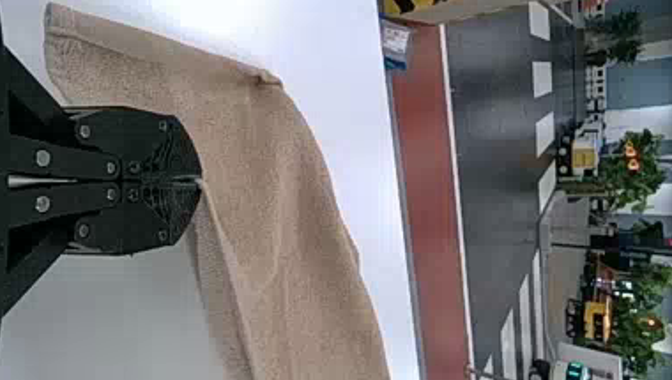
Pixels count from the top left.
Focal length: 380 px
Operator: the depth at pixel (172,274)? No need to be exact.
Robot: 0.3 m
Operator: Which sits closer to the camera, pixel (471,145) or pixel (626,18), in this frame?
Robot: Pixel (471,145)
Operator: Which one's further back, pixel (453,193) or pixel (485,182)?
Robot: Pixel (485,182)
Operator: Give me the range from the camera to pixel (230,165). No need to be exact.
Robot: 0.3 m
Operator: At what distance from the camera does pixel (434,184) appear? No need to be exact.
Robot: 2.7 m
